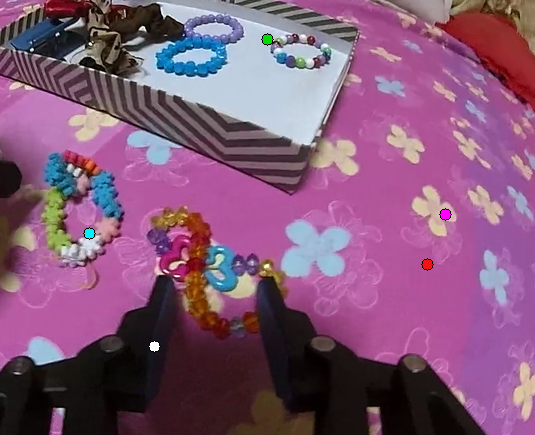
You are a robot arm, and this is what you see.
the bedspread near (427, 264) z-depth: 17 centimetres.
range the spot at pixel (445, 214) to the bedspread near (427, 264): 5 centimetres.
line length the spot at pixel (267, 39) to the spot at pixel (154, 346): 31 centimetres.
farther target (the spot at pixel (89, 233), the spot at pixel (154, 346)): The spot at pixel (89, 233).
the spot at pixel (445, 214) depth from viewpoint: 20 centimetres.
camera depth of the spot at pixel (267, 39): 29 centimetres.
